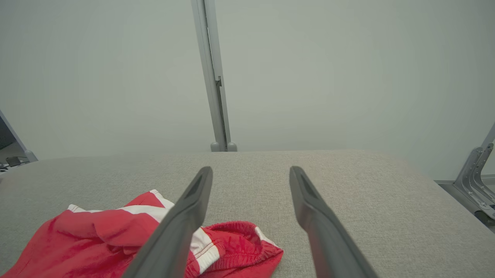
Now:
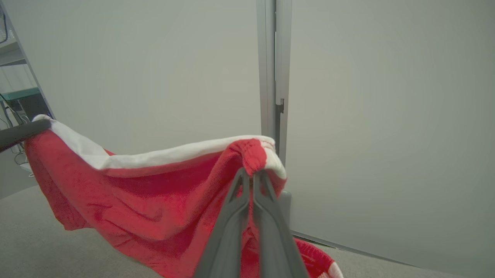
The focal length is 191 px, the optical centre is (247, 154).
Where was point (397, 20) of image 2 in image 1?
[275, 25]
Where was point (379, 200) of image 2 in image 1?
[287, 134]
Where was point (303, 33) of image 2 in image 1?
[226, 32]
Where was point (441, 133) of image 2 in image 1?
[308, 87]
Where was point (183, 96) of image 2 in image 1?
[143, 79]
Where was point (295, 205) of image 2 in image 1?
[239, 151]
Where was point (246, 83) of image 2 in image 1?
[192, 65]
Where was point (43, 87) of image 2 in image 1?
out of view
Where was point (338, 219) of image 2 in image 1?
[267, 154]
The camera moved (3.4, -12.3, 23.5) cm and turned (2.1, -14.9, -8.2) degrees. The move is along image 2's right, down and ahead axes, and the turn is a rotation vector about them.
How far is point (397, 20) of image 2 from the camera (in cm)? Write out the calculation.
Match in image 1: (275, 25)
Lens distortion: too large to triangulate
Depth by eye ≈ 30.7 cm
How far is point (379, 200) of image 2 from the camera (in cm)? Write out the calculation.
Match in image 1: (287, 134)
Lens distortion: small
Without the rotation = (287, 134) rotated by (-2.1, 14.9, 8.2) degrees = (345, 150)
Disparity in y = 150 − 200 = -50 px
Pixels from centre = 150 − 154 = -4 px
Depth = (focal length × move down − pixels from centre × move ahead) ÷ disparity = (191 × (-12.3) − (-4) × 23.5) ÷ (-50) = (-2349.3 − (-94)) ÷ (-50) = -2255.3 ÷ (-50) = 45.1 cm
